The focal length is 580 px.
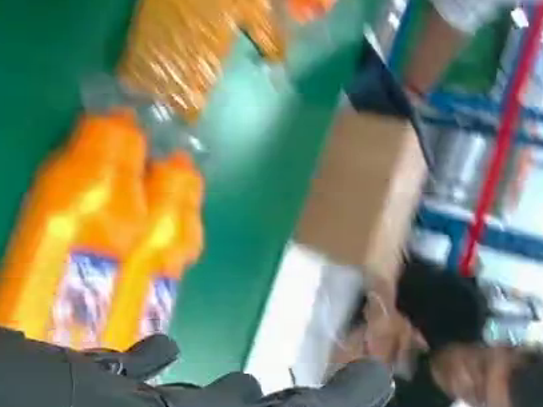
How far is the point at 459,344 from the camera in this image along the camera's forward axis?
1.449 metres

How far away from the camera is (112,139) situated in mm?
404

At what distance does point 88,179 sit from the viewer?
0.390m

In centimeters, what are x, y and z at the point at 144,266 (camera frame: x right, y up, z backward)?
(-10.1, -5.0, -45.4)

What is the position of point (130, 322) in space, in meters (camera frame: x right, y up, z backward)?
(-0.112, -0.094, -0.447)

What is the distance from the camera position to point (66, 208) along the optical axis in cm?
37.9

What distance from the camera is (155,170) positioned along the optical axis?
47.5 cm

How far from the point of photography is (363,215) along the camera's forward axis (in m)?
0.860

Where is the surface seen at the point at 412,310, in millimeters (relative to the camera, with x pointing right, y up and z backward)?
(381, -290, -1560)

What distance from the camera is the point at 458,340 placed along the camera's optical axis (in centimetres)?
148.3

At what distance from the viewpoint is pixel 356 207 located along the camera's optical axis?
0.866 m

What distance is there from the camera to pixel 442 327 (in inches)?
59.85
